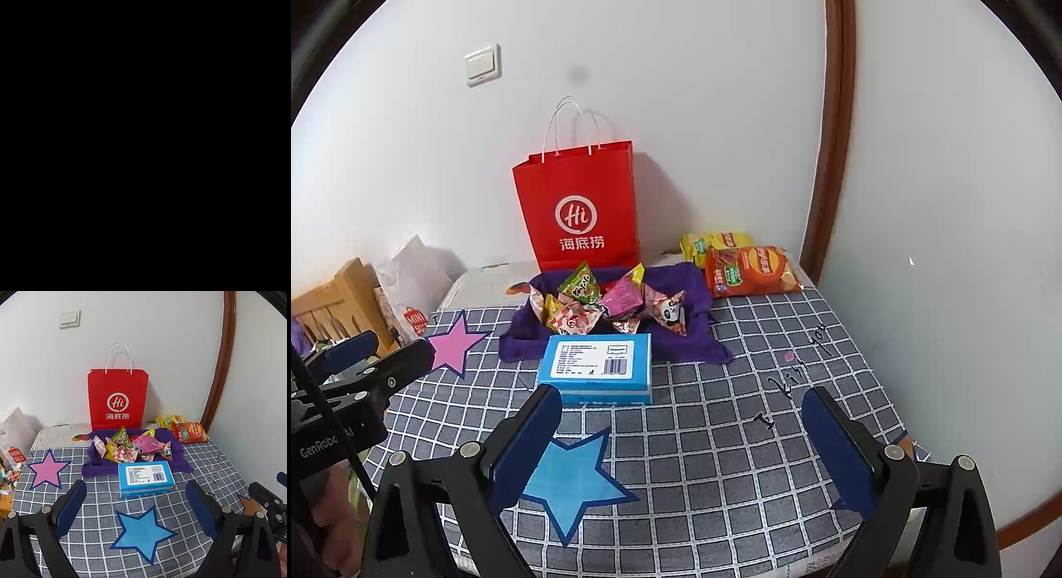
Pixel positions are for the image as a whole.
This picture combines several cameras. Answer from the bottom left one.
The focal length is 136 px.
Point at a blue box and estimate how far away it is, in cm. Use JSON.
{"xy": [145, 477], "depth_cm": 37.0}
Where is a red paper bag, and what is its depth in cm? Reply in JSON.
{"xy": [117, 399], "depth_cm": 49.9}
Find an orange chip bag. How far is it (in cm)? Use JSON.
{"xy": [190, 432], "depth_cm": 59.6}
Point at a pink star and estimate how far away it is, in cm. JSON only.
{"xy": [46, 470], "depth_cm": 40.3}
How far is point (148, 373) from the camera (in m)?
0.571
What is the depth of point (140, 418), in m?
0.584
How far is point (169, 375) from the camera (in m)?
0.601
